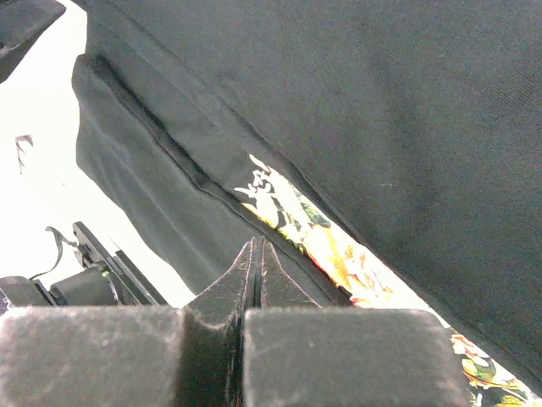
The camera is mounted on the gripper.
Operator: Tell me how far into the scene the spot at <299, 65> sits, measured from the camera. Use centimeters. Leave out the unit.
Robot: 16.8
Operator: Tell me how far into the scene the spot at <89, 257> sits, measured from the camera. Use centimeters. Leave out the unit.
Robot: 43.8
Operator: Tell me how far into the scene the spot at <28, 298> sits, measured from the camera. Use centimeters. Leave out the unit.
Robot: 34.2
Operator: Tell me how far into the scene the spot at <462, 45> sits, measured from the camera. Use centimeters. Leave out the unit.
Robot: 12.2
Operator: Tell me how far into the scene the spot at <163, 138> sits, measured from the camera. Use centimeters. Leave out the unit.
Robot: 25.3
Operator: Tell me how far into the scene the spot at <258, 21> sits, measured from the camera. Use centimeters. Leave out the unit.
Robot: 17.6
